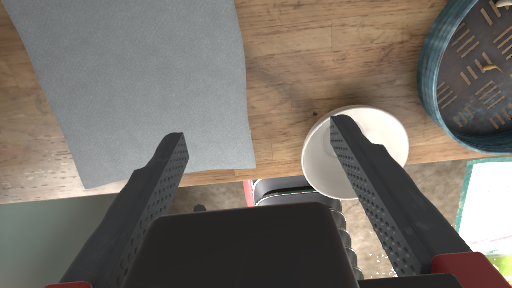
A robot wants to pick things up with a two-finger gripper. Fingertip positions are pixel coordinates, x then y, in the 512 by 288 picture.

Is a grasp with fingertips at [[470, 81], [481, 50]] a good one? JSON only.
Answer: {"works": false, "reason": "slips"}

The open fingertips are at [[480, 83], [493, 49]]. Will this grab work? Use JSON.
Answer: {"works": true}

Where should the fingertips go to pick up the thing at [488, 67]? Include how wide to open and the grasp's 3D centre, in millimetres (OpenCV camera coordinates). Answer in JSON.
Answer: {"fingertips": [[483, 77], [492, 56]], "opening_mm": 30, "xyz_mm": [333, -110, 429]}

